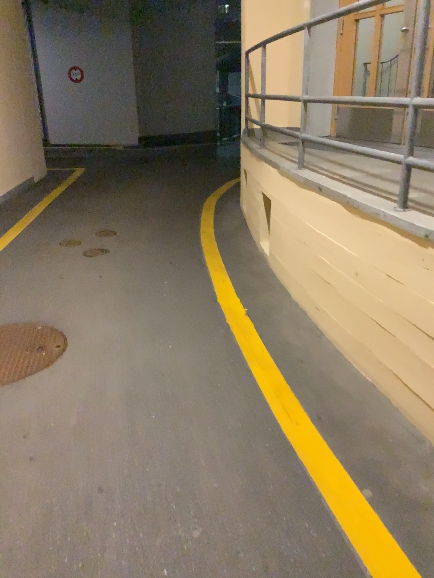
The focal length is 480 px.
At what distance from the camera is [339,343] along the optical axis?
2834 mm

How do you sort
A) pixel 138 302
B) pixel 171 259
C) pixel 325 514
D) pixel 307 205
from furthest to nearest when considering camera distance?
1. pixel 171 259
2. pixel 138 302
3. pixel 307 205
4. pixel 325 514

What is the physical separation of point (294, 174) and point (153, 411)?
193cm

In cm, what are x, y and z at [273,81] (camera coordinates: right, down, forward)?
(52, -182, 433)

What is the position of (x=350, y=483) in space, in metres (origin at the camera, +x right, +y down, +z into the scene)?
(0.53, 0.79, 1.90)

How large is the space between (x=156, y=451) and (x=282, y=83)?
11.1ft

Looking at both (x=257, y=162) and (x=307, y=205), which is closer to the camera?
(x=307, y=205)

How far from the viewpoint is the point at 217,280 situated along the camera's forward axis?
11.7ft

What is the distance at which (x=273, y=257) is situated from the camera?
13.4 ft

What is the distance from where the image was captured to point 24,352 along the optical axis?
2945mm

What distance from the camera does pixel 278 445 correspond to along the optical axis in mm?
2129

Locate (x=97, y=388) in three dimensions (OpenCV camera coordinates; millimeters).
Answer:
(-635, 565, 2566)

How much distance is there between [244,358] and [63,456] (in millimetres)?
1138

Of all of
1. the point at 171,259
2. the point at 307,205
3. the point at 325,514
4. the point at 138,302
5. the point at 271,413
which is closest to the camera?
the point at 325,514

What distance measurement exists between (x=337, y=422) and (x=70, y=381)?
1424 mm

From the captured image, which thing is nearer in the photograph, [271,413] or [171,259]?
[271,413]

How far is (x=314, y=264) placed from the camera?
313 centimetres

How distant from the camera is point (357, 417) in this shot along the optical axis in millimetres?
2270

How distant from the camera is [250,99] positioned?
4.62 metres

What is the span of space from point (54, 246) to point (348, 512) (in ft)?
12.7

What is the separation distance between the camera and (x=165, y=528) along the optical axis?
1.73 meters

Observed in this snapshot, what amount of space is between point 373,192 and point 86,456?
195cm

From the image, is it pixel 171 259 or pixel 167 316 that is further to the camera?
pixel 171 259
